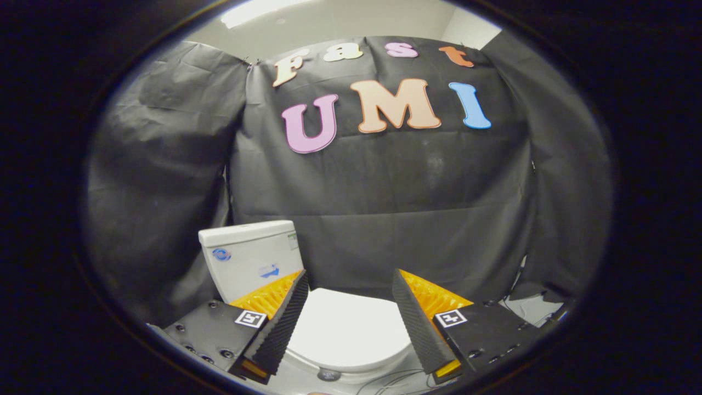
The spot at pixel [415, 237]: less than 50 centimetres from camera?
no
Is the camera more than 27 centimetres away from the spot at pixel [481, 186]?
yes
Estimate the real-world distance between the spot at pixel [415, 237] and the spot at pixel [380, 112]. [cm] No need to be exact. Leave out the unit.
62
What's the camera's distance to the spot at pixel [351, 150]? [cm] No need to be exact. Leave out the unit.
72
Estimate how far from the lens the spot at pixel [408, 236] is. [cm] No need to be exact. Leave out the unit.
71
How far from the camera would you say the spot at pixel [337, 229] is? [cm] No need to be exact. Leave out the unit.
77
